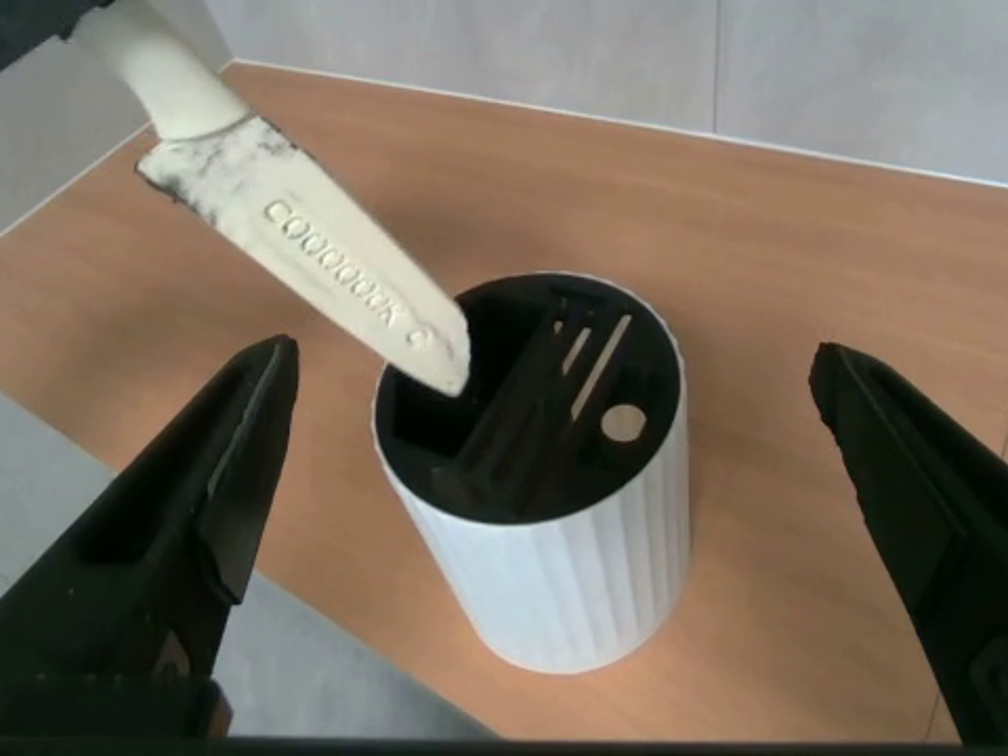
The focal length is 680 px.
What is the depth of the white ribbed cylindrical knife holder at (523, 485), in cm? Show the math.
Physical span ≈ 13.4 cm
Endpoints: (427, 541), (686, 393)
Span in pixels = √((686 − 427)² + (541 − 393)²) = 298 px
Depth = focal length × physical span ÷ span in pixels = 680 × 13.4 ÷ 298 = 30.6 cm
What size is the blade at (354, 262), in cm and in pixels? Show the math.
Physical span ≈ 13.1 cm
Endpoints: (192, 138), (469, 350)
Span in pixels = √((469 − 192)² + (350 − 138)²) = 349 px
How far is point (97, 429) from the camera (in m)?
0.67
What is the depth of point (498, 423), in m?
0.31
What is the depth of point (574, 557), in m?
0.30
